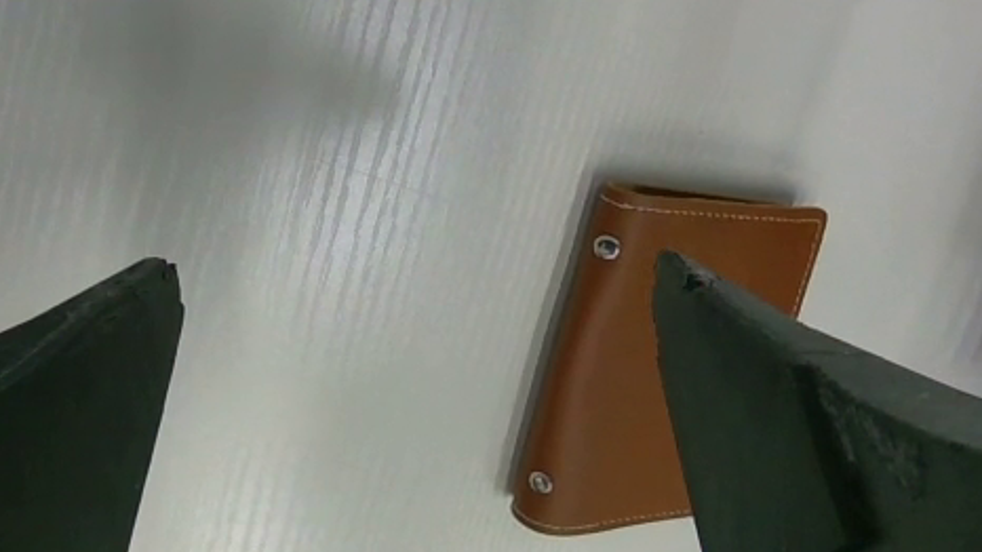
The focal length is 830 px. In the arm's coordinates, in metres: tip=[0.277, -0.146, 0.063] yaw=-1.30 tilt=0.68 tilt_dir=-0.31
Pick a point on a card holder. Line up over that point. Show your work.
Card holder: pixel (610, 371)
Going straight down, the gripper lands at: (329, 194)
Error right in the image ≈ 0.074 m
Error up in the image ≈ -0.058 m
Image right, in the arm's axes = (cos(yaw), sin(yaw)) = (cos(-1.30), sin(-1.30)) = (0.267, -0.964)
Image up, in the arm's axes = (-sin(yaw), cos(yaw)) = (0.964, 0.267)
Move = error right × image right + error up × image up = 0.074 × (0.267, -0.964) + (-0.058) × (0.964, 0.267) = (-0.036, -0.087) m
New position = tip + move = (0.277, -0.146) + (-0.036, -0.087) = (0.241, -0.233) m
Length of the move = √((-0.036)² + (-0.087)²) = 0.094 m
Lined up to begin with (within 0.02 m)? 0.094 ≥ 0.02, so no
